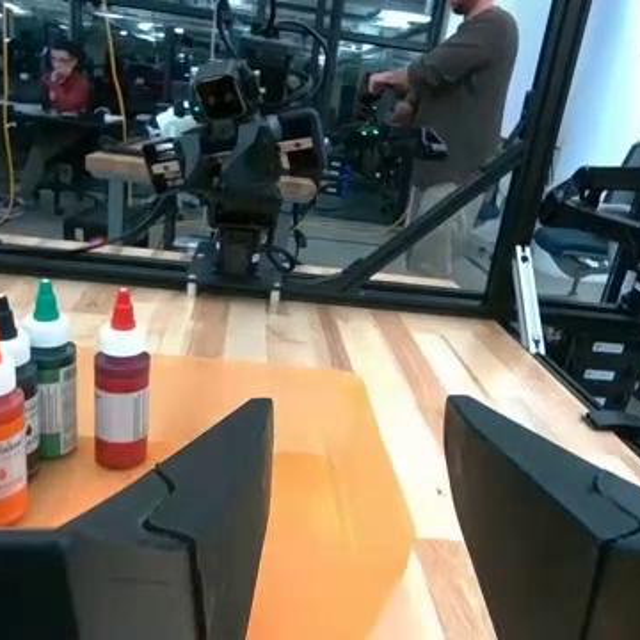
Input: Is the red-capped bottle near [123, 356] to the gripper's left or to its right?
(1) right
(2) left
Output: 2
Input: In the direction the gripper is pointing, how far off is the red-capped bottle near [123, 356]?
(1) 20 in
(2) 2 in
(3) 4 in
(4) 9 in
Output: 4
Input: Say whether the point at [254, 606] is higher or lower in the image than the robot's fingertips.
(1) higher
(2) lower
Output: 2
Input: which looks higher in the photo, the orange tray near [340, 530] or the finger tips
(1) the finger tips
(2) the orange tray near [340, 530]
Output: 1
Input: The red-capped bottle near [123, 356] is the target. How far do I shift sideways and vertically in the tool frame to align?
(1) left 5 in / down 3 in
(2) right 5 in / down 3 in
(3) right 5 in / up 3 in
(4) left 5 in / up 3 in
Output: 1
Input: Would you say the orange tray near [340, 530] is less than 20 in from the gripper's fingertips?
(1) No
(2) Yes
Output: 2
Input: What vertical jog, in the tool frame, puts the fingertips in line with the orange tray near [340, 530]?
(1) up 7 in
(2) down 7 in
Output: 2
